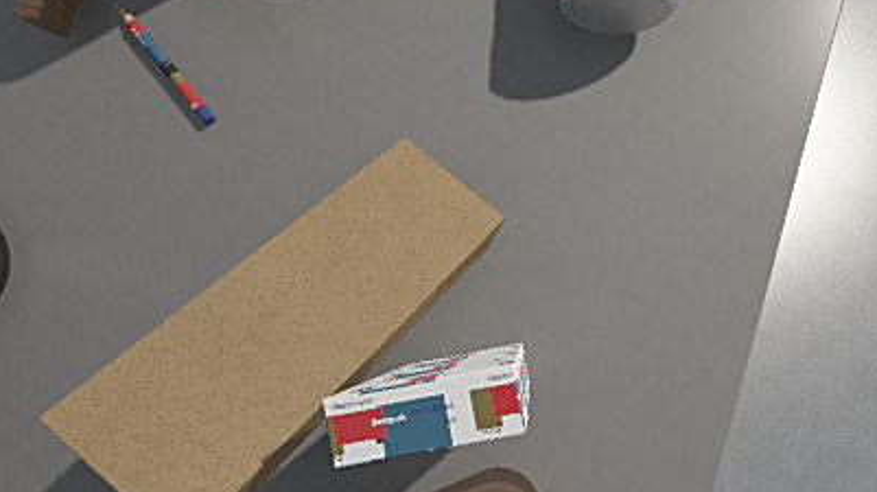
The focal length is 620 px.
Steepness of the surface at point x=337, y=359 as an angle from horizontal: 34°
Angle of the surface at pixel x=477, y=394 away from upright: 90°
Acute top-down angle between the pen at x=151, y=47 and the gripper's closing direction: 49°
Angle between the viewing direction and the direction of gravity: 11°
